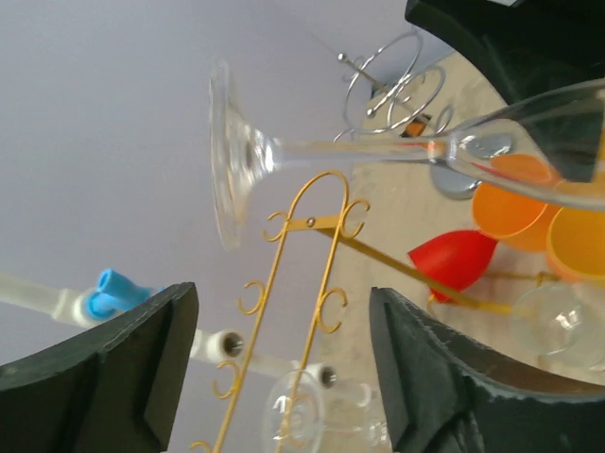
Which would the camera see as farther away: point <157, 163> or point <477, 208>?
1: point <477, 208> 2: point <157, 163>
2: point <157, 163>

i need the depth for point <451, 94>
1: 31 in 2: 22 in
1: 31 in

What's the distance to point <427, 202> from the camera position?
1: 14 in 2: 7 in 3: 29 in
3: 29 in

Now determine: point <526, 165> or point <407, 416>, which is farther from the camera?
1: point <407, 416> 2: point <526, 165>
2: point <526, 165>

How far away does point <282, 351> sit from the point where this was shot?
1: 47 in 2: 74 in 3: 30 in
3: 30 in

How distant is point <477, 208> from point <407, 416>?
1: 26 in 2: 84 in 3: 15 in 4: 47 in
3: 15 in

